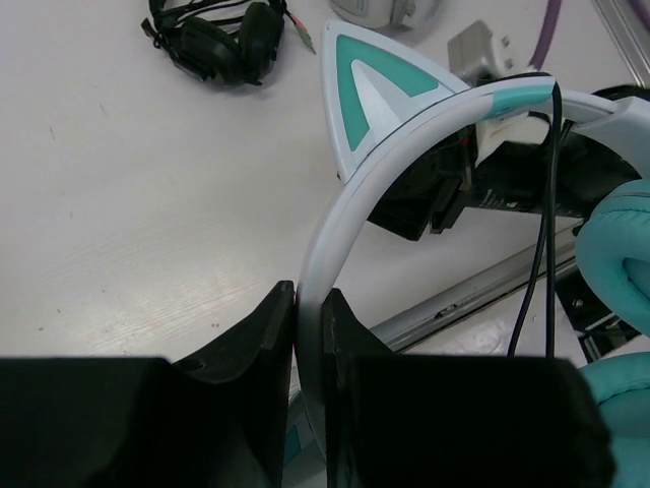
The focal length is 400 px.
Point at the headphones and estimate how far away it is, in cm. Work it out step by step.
Position in the image: (201, 50)
Edges: (153, 43), (279, 43)
Span in the image = 279 - 153 = 126 px
Real span ~ 15.0 cm
Depth = focal length * real span / span in the image = 400 * 15.0 / 126 = 47.6 cm
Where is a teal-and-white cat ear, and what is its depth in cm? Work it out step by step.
Position in the image: (380, 83)
Edges: (324, 28), (399, 127)
Span in the image = sqrt((399 - 324)**2 + (127 - 28)**2) = 124 px
Real span ~ 3.9 cm
Depth = focal length * real span / span in the image = 400 * 3.9 / 124 = 12.6 cm
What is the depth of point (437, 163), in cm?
27.2
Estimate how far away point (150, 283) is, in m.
0.461
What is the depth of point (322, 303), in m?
0.128
